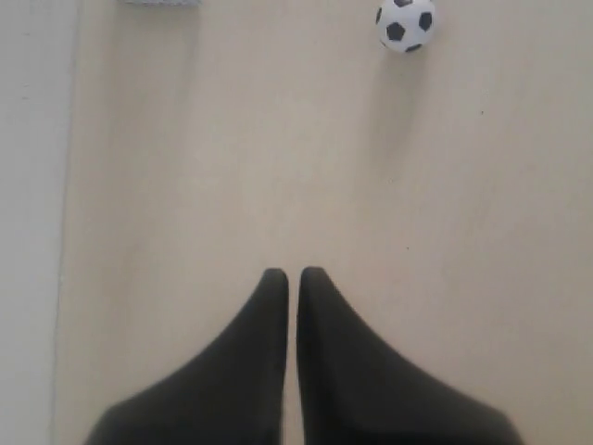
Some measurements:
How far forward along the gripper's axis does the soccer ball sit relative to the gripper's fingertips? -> 17.7 centimeters
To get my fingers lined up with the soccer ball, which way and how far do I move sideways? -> right 6.1 centimeters
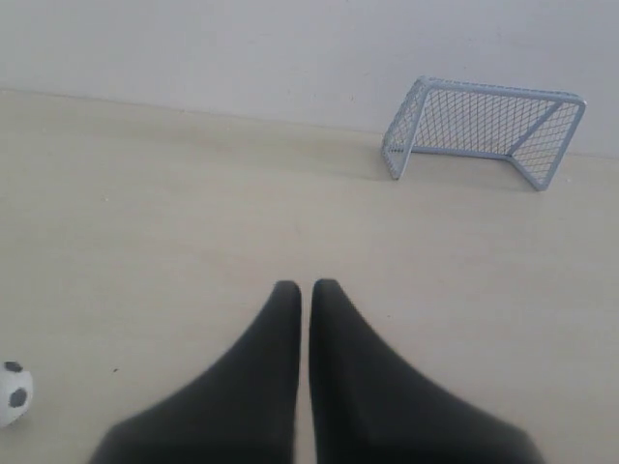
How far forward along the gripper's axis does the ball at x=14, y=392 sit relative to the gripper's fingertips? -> 11.7 centimeters
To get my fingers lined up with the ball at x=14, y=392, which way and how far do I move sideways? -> left 16.7 centimeters
